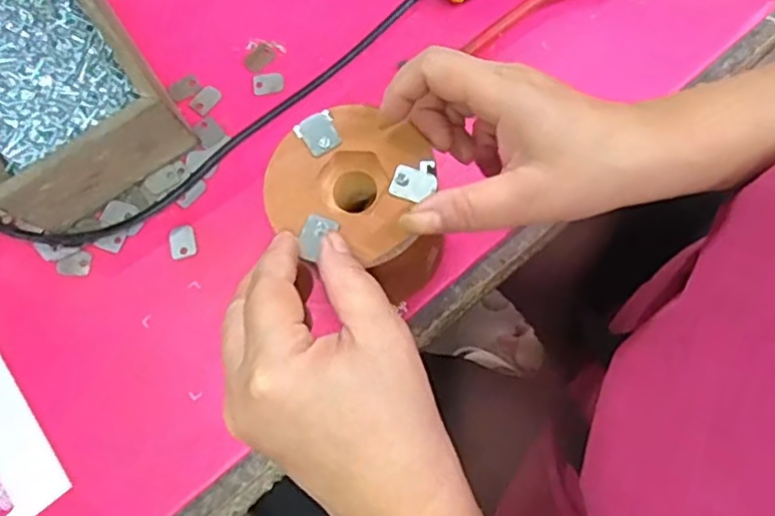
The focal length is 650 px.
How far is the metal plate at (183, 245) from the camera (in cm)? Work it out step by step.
Endpoints: (183, 225), (183, 260)
Physical size ≈ 2.1 cm
Size in the image = 260 − 225 = 35 px
Distance from the camera = focal length × physical size / size in the image = 650 × 2.1 / 35 = 39.0 cm
